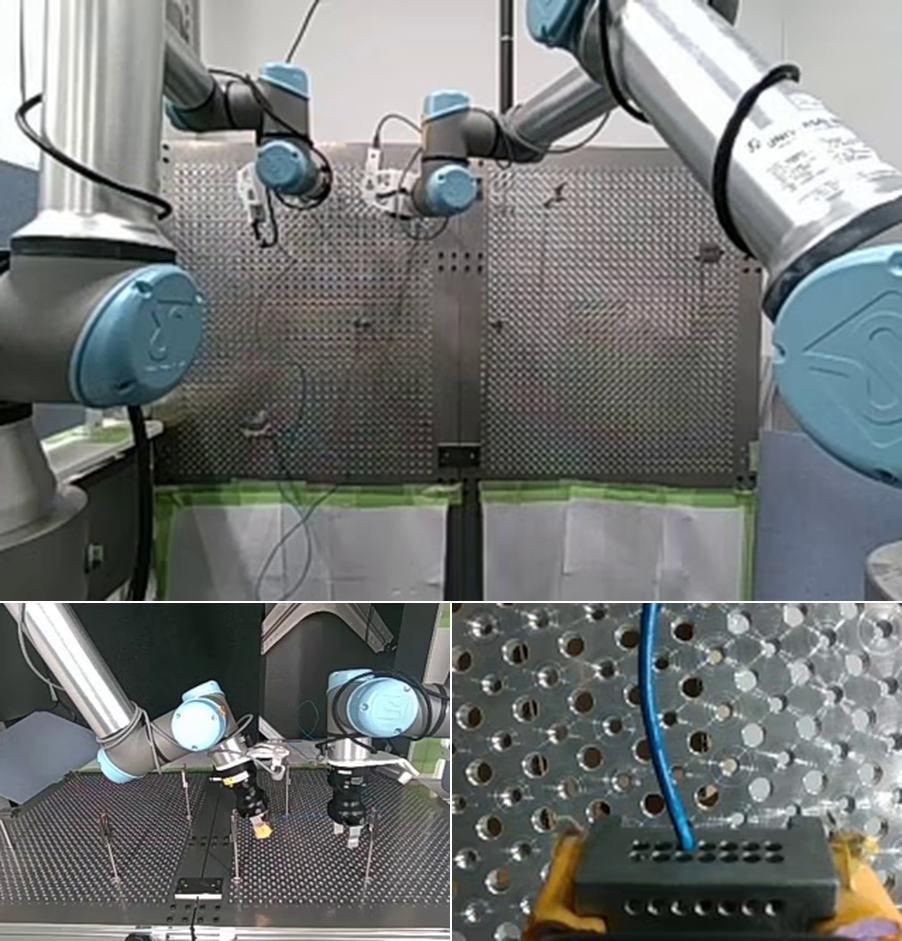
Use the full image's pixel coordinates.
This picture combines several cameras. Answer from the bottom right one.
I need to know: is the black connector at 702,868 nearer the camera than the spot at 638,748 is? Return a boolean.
True
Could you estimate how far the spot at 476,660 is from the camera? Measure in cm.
Roughly 26.8 centimetres.
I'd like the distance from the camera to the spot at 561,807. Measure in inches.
Roughly 10.7 inches.
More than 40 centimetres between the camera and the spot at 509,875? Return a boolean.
False
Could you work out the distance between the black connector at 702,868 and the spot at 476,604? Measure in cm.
Roughly 18.7 centimetres.
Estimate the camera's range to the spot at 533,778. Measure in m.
Roughly 0.271 metres.
